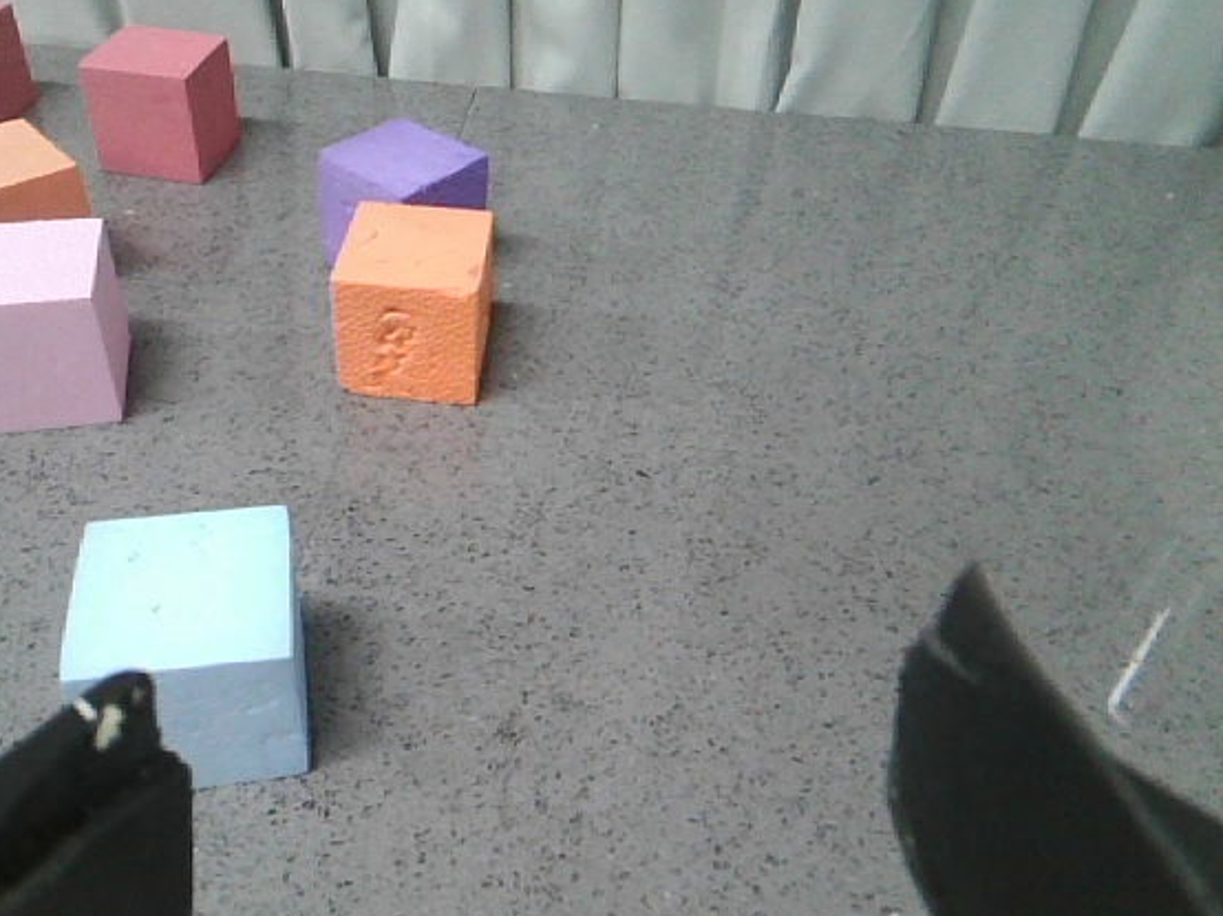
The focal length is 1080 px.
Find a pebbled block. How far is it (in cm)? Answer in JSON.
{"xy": [411, 279], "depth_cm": 43.1}
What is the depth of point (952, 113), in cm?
68.7
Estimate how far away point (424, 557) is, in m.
0.400
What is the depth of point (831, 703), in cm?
35.8
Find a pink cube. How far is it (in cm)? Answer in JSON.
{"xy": [160, 98], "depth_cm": 56.8}
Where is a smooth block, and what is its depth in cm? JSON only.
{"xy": [186, 599], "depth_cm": 30.8}
